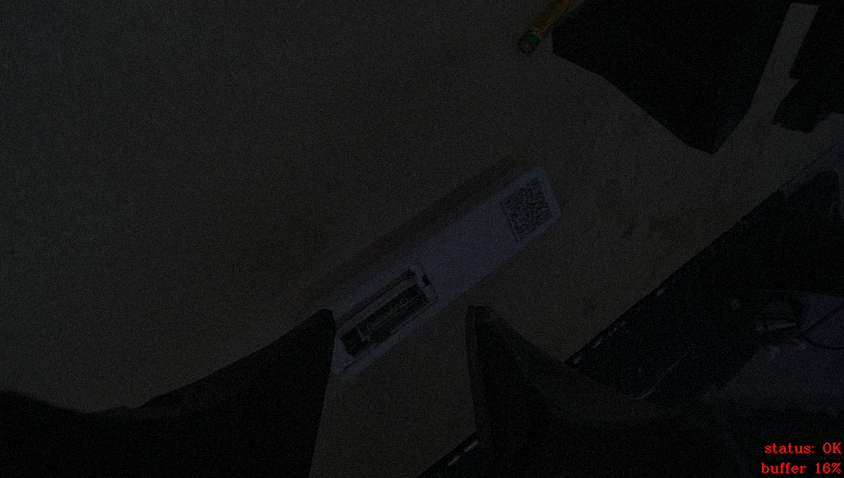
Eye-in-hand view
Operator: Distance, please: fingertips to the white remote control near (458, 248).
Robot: 0.074 m.
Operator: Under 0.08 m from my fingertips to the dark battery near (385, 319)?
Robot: Yes.
